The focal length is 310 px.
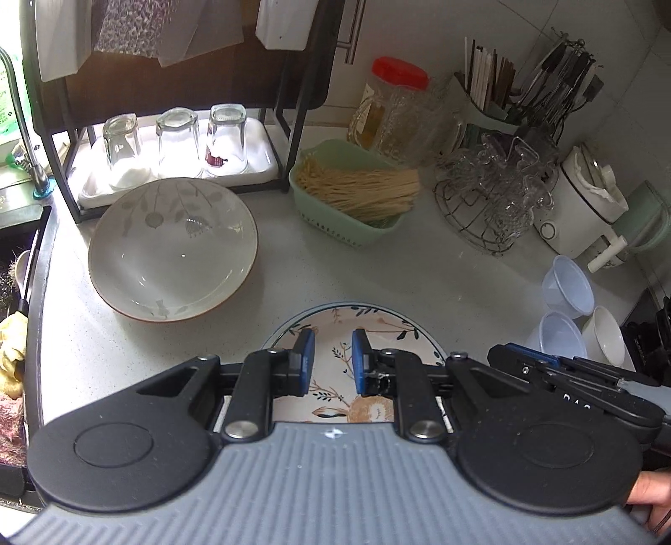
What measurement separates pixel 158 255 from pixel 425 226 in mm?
358

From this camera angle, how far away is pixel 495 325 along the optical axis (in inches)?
14.96

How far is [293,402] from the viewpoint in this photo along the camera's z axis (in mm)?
251

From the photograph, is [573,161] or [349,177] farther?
[573,161]

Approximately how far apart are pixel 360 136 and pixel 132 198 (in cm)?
33.6

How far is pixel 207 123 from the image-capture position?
339 millimetres

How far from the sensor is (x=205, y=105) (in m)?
0.340

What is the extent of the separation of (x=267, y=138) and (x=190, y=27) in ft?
0.786

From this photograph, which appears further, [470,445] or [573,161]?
[573,161]

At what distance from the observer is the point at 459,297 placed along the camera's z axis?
389 millimetres

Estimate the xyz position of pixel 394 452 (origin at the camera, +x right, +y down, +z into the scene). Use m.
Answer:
(0.012, 0.037, 0.053)

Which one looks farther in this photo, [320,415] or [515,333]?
[515,333]

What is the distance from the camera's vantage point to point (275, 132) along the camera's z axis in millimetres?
489

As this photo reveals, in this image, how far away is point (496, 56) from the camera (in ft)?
1.436

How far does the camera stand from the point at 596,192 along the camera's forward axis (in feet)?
1.334

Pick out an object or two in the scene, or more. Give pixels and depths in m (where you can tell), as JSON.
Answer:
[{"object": "white cup", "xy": [606, 336]}, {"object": "floral plate", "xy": [378, 319], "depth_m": 0.289}, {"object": "sink", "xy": [17, 260]}]

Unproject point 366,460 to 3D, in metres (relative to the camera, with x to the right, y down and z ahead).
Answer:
(0.006, 0.037, 0.051)

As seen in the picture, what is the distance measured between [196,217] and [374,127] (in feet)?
0.908
